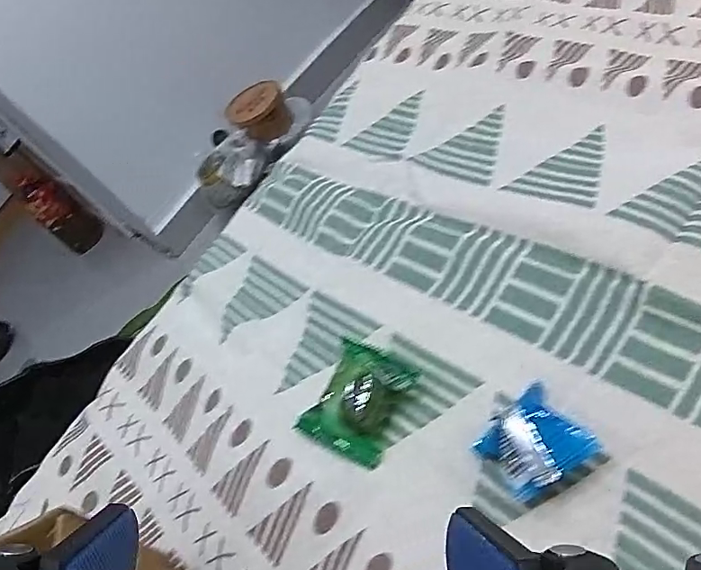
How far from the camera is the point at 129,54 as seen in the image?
129.3 centimetres

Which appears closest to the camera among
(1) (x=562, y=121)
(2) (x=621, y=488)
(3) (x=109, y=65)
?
(2) (x=621, y=488)

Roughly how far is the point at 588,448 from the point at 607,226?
13.1 cm

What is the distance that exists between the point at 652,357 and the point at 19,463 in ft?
3.187

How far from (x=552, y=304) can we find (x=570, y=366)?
1.52 inches

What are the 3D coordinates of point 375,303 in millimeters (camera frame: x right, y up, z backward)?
(15, -11, -402)

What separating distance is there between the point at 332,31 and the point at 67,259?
0.969 m

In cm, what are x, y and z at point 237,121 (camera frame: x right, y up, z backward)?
(-23.1, 34.5, -136.6)

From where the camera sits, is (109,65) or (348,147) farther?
(109,65)

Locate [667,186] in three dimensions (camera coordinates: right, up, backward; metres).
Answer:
(0.167, 0.054, -0.325)

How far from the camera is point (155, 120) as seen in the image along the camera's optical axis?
1377mm

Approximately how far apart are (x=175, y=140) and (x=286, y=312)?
108.2cm

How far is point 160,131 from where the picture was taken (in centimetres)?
139.0

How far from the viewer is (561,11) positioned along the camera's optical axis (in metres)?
0.470

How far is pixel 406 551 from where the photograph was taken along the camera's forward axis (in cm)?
28.7

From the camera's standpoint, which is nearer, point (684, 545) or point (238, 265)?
point (684, 545)

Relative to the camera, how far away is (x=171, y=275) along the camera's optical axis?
1.453 m

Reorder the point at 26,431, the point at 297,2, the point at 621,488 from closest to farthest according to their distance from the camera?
the point at 621,488 < the point at 26,431 < the point at 297,2

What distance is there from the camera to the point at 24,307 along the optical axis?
1.789 meters

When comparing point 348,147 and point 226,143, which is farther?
point 226,143

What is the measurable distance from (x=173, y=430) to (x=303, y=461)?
0.128m

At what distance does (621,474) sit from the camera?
0.254 m

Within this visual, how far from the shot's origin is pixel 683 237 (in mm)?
303
